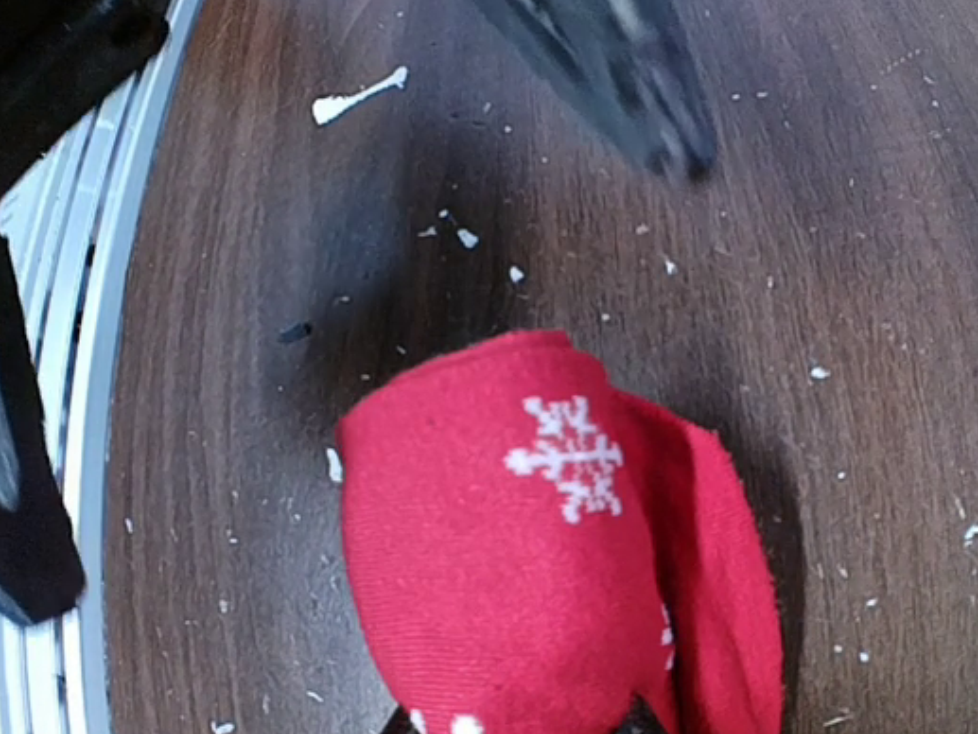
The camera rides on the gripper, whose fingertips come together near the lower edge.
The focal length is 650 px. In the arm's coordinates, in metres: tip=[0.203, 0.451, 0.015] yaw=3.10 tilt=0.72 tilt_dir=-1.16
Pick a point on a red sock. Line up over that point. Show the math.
Red sock: pixel (528, 502)
Spot straight below the gripper: (523, 729)
Offset right in the image: about 0.013 m
Offset up in the image: about 0.036 m
Image right, in the arm's axes = (cos(yaw), sin(yaw)) = (cos(3.10), sin(3.10)) = (-0.999, 0.042)
Image up, in the arm's axes = (-sin(yaw), cos(yaw)) = (-0.042, -0.999)
Move = offset right * image right + offset up * image up = 0.013 * (-0.999, 0.042) + 0.036 * (-0.042, -0.999) = (-0.014, -0.035) m
New position = tip + move = (0.203, 0.451) + (-0.014, -0.035) = (0.189, 0.416) m
Distance to move = sqrt((-0.014)^2 + (-0.035)^2) = 0.038 m
Lined up before the move (within 0.02 m)? 0.038 >= 0.02, so no
